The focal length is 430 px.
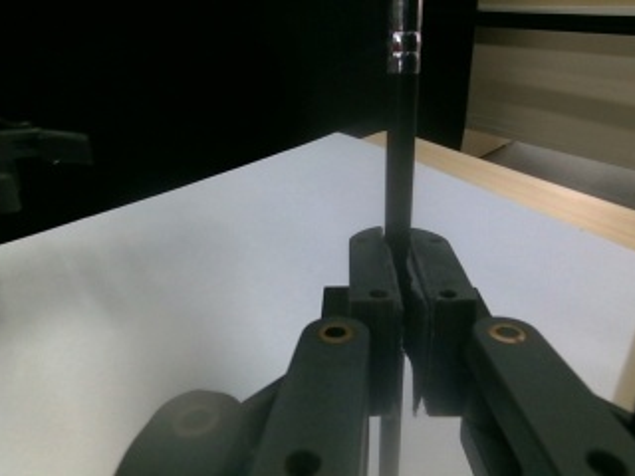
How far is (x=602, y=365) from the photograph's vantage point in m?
0.250

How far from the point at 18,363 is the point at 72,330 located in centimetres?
3.9

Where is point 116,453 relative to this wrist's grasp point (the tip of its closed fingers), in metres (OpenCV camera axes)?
(-0.135, 0.118, 0.148)

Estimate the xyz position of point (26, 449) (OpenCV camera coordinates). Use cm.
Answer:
(-17.2, 12.6, 27.2)

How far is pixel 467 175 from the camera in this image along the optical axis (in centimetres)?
53.2

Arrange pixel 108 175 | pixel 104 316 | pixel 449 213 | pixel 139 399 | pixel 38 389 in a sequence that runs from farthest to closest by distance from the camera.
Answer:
pixel 108 175, pixel 449 213, pixel 104 316, pixel 38 389, pixel 139 399

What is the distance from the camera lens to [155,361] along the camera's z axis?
315 mm

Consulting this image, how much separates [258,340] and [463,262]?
178 mm

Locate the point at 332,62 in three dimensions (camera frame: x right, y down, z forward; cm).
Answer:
(3.6, -39.5, 96.7)

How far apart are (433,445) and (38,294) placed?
0.366 meters

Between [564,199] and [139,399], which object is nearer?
[139,399]

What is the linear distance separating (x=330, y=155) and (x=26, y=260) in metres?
0.363

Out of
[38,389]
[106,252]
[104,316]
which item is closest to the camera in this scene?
[38,389]

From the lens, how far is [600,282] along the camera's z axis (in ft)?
1.018

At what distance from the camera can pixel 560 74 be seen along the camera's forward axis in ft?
4.334

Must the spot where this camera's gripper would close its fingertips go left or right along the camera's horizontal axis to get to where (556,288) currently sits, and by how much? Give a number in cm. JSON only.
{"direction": "right", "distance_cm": 16.3}

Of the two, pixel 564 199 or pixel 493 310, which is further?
pixel 564 199

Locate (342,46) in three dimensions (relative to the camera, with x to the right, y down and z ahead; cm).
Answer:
(5.8, -43.1, 96.5)

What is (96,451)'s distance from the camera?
26.3 cm

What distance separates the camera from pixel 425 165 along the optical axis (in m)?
0.575

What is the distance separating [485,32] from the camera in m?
1.480

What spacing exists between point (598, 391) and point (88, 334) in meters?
0.360

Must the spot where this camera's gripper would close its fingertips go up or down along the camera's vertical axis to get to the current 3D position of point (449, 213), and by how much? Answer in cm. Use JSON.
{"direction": "up", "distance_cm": 3.1}

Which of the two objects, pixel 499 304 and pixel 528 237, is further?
pixel 528 237

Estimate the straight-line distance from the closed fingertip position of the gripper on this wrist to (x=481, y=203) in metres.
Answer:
0.357

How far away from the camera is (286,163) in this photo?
0.589 m

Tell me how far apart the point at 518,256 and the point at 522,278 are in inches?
1.13
